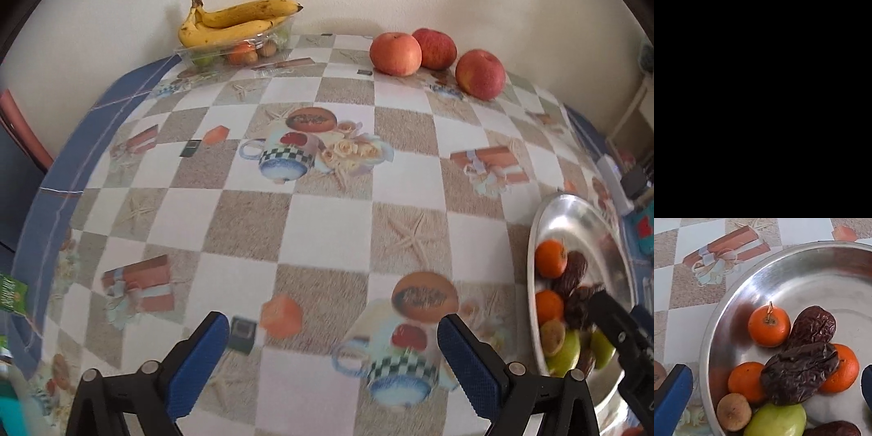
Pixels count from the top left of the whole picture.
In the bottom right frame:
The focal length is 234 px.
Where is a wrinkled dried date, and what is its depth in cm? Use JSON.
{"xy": [800, 372], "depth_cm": 13.9}
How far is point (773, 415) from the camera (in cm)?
14.3
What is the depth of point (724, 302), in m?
0.193
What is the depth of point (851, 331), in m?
0.206
